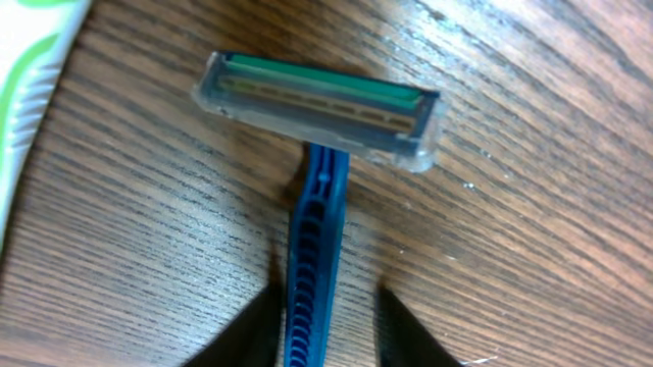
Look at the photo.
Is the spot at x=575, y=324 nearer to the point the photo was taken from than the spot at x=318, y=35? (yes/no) No.
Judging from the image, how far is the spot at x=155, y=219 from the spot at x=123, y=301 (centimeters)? 3.3
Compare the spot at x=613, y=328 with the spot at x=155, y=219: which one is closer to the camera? spot at x=155, y=219
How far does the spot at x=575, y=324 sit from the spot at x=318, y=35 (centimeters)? 11.4
